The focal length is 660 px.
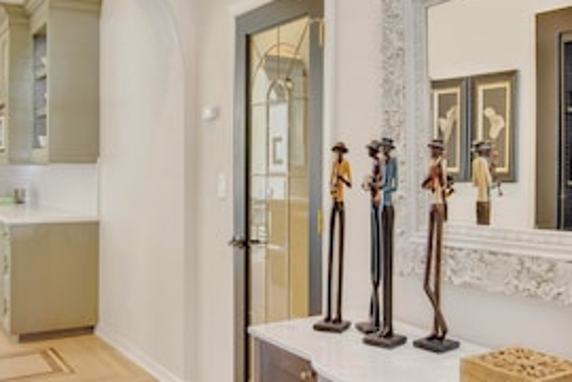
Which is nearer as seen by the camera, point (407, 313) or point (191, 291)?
point (407, 313)

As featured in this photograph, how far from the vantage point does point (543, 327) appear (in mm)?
1818

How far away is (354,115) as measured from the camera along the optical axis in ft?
8.35

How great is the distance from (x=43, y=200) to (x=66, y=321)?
2.00 meters

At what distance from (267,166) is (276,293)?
0.61m

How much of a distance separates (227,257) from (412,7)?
5.93 ft

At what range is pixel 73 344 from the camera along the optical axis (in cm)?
500

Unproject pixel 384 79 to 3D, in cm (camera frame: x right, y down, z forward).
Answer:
(35, -40, 233)

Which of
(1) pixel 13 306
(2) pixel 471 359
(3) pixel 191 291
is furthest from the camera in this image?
(1) pixel 13 306

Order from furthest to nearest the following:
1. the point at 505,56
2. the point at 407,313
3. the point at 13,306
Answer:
the point at 13,306, the point at 407,313, the point at 505,56

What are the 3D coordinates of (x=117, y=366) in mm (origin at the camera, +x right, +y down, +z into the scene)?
(-1114, 1150, 4453)

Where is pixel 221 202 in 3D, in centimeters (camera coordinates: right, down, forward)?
(-35, 6, 358)

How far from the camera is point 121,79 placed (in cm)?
479

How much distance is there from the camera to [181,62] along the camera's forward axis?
380 centimetres

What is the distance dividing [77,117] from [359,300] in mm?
3414

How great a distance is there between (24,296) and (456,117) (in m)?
3.90

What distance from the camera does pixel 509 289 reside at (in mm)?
1876

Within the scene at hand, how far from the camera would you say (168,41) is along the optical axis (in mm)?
3958

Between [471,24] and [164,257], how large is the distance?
2.62 metres

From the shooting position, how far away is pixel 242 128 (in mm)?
3351

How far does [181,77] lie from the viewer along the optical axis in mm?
3818

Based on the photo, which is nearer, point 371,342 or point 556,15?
point 556,15

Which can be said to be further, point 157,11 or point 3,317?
point 3,317
